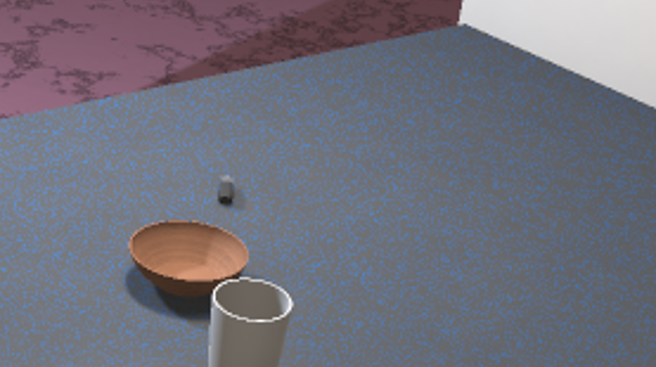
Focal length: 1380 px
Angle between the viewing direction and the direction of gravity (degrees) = 64
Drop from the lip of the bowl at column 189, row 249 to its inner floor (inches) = 1.1
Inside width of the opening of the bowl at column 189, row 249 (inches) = 4.0
